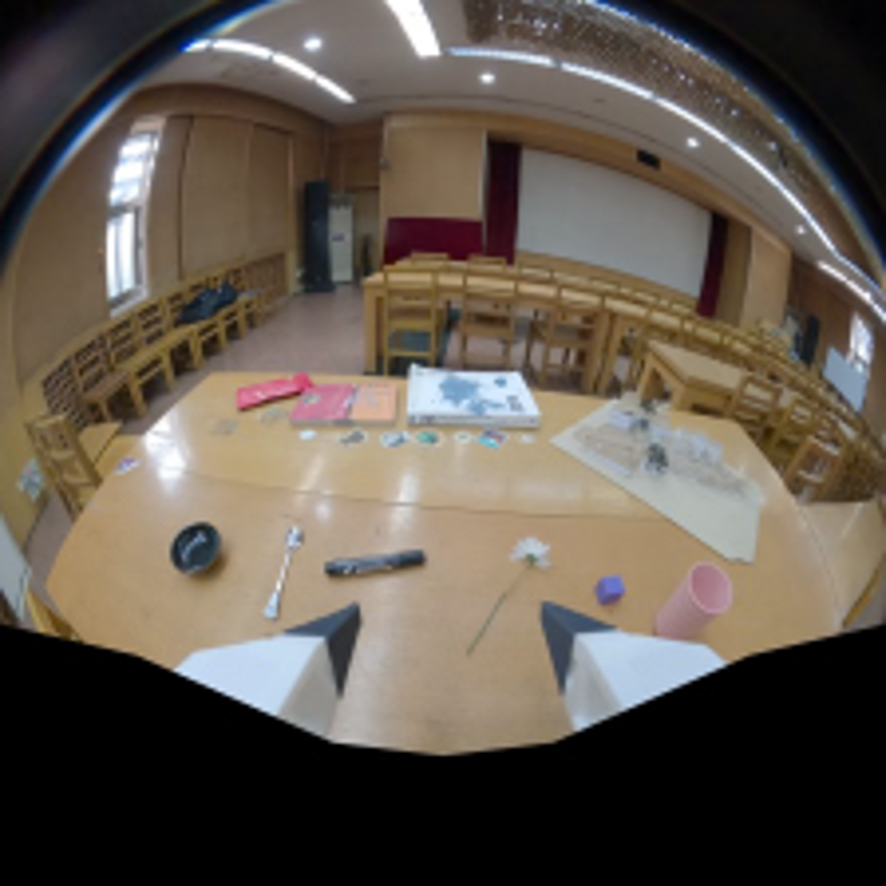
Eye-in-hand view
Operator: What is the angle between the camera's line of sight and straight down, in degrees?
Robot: 54
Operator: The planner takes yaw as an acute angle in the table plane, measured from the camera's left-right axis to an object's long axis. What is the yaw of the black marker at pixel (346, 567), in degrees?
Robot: 16
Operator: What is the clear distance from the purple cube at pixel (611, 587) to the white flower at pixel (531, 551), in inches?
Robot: 3.2
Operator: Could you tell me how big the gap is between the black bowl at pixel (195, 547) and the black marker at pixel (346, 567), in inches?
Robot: 6.9
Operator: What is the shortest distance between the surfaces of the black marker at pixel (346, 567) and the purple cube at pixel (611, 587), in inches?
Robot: 9.5
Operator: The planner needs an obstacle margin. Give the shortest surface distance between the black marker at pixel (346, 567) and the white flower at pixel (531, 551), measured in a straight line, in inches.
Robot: 4.8
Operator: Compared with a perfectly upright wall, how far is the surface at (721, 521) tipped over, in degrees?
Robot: 90
